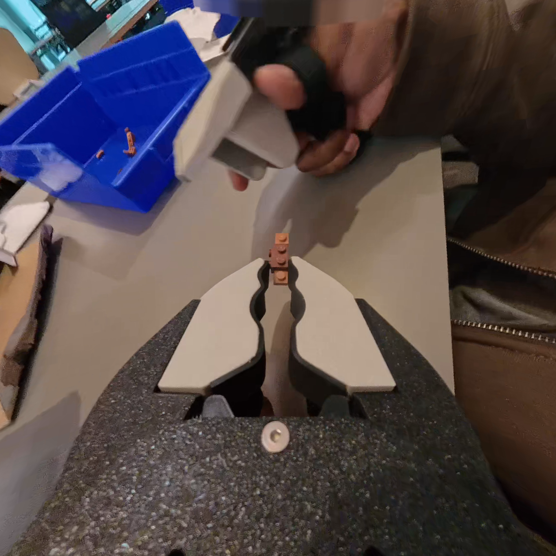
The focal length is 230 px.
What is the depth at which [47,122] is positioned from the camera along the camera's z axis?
0.381 m

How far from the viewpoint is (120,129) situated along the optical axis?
0.458m

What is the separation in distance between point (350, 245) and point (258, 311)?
10.7cm

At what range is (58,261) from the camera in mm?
309

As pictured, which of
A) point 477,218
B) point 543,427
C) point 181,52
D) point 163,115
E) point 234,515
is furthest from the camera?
point 163,115

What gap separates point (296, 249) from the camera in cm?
19.4

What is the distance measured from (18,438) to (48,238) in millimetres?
243

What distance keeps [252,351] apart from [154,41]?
0.419m

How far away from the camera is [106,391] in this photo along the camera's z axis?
6.3cm

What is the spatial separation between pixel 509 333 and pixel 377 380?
5.03 inches

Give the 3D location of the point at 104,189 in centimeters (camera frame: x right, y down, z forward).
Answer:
(-19.1, -9.7, 25.6)

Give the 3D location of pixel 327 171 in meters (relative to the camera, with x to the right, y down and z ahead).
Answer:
(0.043, -0.092, 0.202)

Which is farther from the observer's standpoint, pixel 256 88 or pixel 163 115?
pixel 163 115

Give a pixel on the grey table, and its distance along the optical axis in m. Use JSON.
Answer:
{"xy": [180, 270], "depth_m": 0.227}

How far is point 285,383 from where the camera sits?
0.148m

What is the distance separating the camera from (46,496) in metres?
0.164

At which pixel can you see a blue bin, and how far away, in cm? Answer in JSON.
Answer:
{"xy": [99, 99], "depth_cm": 42.0}

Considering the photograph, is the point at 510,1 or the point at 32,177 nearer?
the point at 510,1

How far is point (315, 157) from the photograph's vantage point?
0.181 meters
